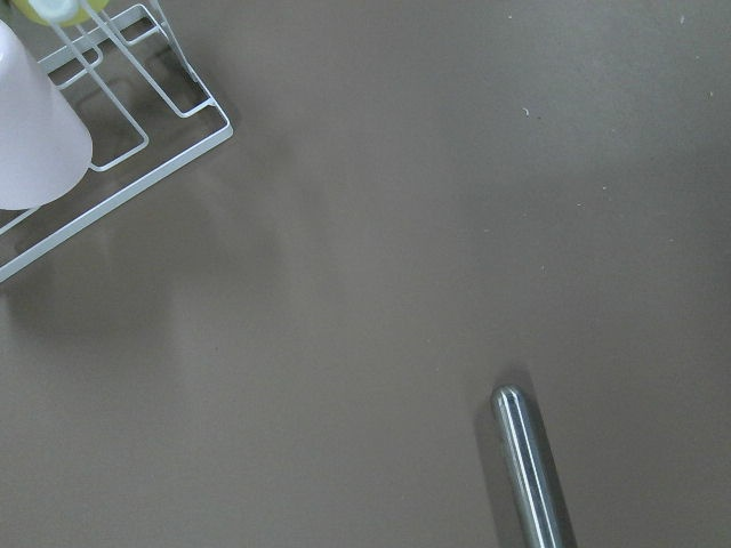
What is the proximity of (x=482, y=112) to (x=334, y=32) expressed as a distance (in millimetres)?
136

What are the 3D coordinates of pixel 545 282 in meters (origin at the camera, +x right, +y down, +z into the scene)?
(0.131, 0.004, 0.388)

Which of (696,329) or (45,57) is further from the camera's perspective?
(45,57)

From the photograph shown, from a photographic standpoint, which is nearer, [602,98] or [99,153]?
[99,153]

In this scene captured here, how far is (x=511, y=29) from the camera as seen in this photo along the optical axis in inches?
17.12

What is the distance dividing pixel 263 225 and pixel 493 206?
6.79 inches

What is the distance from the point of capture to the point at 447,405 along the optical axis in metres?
0.366

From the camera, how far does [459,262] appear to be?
389 millimetres

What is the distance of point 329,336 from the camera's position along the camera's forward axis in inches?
14.70

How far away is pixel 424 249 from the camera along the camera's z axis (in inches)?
15.36

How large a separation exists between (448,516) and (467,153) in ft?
0.856

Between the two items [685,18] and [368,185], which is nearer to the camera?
[368,185]

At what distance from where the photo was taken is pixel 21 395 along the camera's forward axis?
0.357 meters

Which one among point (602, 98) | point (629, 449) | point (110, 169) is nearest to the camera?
point (629, 449)

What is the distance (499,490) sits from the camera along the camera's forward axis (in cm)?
35.5

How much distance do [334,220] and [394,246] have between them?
4.8 cm

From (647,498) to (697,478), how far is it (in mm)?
39

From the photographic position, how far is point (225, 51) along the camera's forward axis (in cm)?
42.1

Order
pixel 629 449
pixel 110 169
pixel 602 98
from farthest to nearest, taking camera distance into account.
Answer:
pixel 602 98 → pixel 110 169 → pixel 629 449

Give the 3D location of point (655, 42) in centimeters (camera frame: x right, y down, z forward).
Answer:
(23.9, -19.4, 43.7)

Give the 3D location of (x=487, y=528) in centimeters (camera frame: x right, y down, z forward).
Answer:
(8.0, 16.5, 34.9)

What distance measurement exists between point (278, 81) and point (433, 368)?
0.250m

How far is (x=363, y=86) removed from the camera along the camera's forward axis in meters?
0.418
